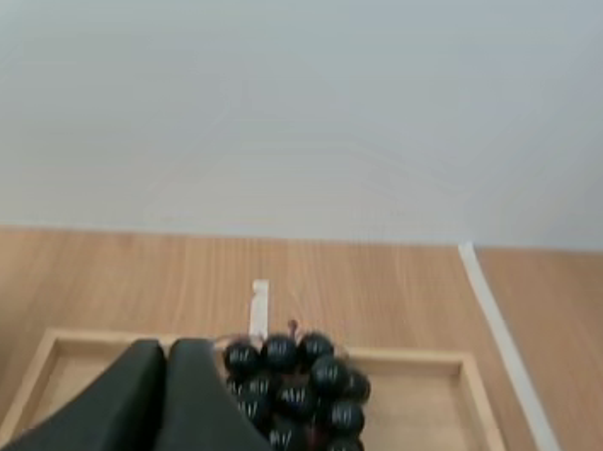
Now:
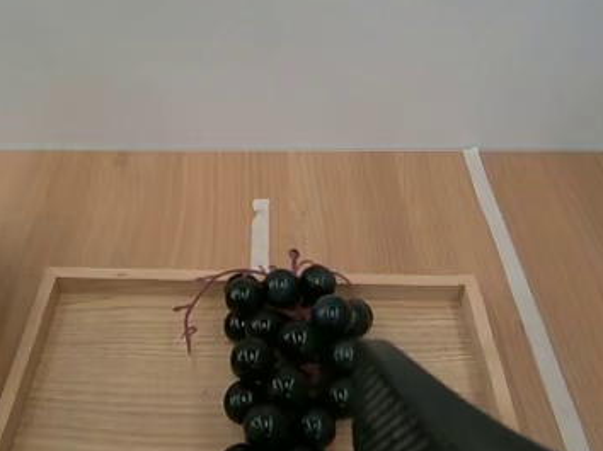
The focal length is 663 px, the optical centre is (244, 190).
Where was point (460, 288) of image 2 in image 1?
[458, 365]
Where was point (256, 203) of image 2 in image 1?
[256, 284]
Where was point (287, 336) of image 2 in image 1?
[284, 394]
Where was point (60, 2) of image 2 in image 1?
[82, 84]
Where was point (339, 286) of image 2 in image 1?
[337, 356]
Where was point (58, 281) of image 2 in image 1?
[57, 342]
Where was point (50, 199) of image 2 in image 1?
[53, 272]
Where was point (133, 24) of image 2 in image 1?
[148, 108]
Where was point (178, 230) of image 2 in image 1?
[177, 305]
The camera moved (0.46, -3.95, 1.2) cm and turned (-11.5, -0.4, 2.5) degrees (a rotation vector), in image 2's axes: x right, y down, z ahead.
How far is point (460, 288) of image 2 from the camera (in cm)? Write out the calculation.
In image 1: (458, 365)
Lens distortion: small
Corrected for the turn = (458, 365) rotated by (11.5, 0.4, -2.5) degrees = (461, 219)
Disparity in y = 219 - 288 = -69 px
Pixels from centre = 219 - 190 = 29 px
Depth = (focal length · move down - pixels from centre · move ahead) / disparity = (663 · (-3.95) - 29 · 1.2) / (-69) = (-2618.85 - 34.8) / (-69) = -2653.65 / (-69) = 38.5 cm
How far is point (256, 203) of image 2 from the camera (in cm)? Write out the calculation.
In image 1: (256, 284)
Lens distortion: small
Corrected for the turn = (256, 284) rotated by (11.5, 0.4, -2.5) degrees = (262, 150)
Disparity in y = 150 - 203 = -53 px
Pixels from centre = 150 - 190 = -40 px
Depth = (focal length · move down - pixels from centre · move ahead) / disparity = (663 · (-3.95) - (-40) · 1.2) / (-53) = (-2618.85 - (-48)) / (-53) = -2570.85 / (-53) = 48.5 cm
